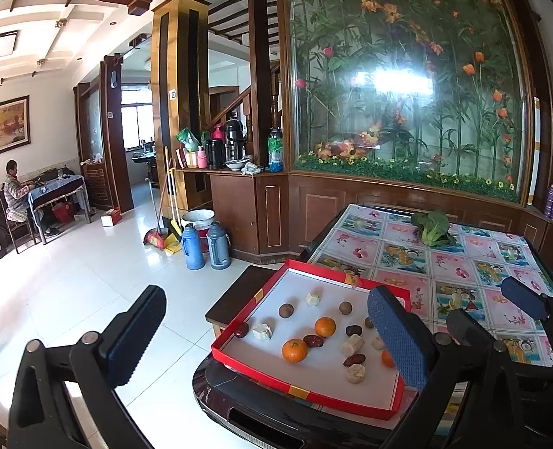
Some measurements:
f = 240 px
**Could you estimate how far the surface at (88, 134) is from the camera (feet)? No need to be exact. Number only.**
10

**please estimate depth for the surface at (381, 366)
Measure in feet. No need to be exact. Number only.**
1

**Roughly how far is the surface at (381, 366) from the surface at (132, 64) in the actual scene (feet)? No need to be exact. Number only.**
17

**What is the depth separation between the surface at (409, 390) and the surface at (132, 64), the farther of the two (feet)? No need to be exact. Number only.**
10

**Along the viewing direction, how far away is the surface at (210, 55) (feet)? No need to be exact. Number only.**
12

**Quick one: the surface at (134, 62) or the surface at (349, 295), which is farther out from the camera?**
surface at (134, 62)

